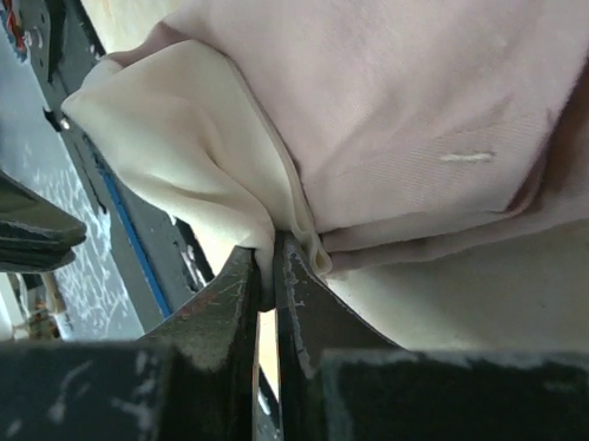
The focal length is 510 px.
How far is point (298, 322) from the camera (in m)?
0.083
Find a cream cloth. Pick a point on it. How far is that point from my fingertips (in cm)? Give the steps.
Where the fingertips would meet: pixel (272, 242), depth ≈ 14.9 cm
Cream cloth: pixel (169, 116), depth ≈ 13.1 cm
Forward = object depth - fingertip depth = 13.1 - 14.9 = -1.8 cm
Right of the fingertips ≈ -2.6 cm
Down from the fingertips ≈ -3.5 cm
Straight-line distance = √(forward² + right² + down²) = √((-1.8)² + (-2.6)² + (-3.5)²) = 4.7 cm
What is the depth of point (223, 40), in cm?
13.9
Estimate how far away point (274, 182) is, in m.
0.135
